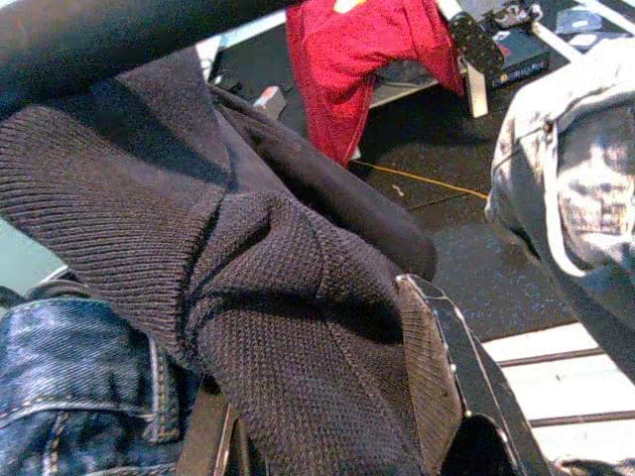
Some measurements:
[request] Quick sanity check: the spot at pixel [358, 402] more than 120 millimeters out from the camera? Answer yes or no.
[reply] No.
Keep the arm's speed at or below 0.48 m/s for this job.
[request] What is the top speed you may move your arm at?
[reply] 0.48 m/s
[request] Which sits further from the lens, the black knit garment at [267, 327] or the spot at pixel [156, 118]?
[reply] The spot at pixel [156, 118].
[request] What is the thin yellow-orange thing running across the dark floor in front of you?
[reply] It looks like a thin cord or cable.
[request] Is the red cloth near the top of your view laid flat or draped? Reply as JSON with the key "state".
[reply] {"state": "draped"}
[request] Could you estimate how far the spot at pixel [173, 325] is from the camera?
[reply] 72 millimeters.
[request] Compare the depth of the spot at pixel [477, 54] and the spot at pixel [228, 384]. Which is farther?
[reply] The spot at pixel [477, 54].
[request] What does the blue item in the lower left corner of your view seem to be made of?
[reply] It seems to be made of denim.
